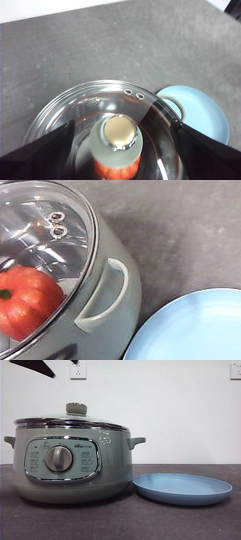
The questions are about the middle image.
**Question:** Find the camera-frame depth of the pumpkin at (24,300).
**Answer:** roughly 43.2 centimeters

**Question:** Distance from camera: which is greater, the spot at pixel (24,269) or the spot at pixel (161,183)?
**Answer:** the spot at pixel (161,183)

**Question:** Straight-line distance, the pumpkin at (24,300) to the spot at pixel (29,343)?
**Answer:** roughly 8.4 centimeters

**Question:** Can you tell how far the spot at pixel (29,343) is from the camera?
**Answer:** roughly 35.7 centimeters

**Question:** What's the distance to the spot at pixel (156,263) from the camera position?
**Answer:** roughly 52.5 centimeters

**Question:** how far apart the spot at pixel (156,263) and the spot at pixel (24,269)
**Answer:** roughly 16.2 centimeters

